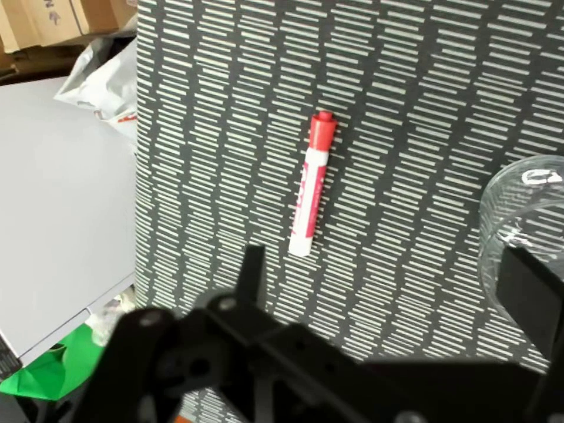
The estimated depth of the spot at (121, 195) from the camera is 98.4 centimetres.
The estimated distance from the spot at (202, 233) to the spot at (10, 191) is 57.4 centimetres.
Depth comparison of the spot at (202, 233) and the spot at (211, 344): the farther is the spot at (202, 233).
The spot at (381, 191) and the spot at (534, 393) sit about 25.6 centimetres from each other.
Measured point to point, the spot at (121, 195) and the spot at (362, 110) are 79.6 centimetres apart.
